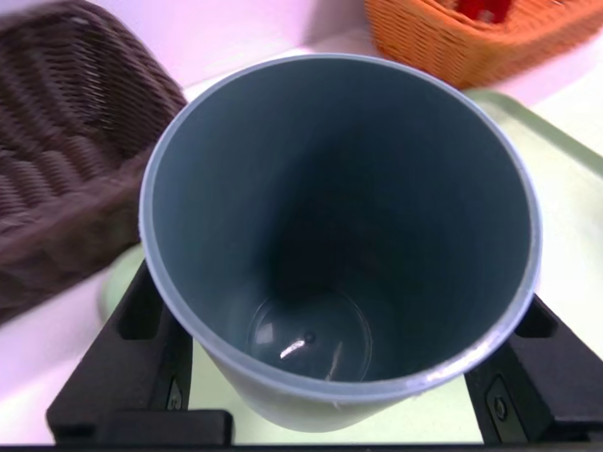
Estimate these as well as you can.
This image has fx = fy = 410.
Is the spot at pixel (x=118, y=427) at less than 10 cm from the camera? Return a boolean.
true
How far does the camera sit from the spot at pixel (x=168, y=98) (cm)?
23.5 cm
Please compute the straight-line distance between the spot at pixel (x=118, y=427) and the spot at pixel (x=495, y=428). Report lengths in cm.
7.6 cm
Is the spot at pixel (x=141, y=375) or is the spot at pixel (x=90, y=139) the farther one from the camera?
the spot at pixel (x=90, y=139)
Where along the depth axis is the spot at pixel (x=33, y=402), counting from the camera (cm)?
22.6 cm
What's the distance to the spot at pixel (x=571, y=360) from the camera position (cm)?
8.0 cm
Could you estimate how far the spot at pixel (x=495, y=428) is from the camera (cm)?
8.8 cm
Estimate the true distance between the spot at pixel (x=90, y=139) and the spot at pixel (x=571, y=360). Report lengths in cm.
36.4 cm
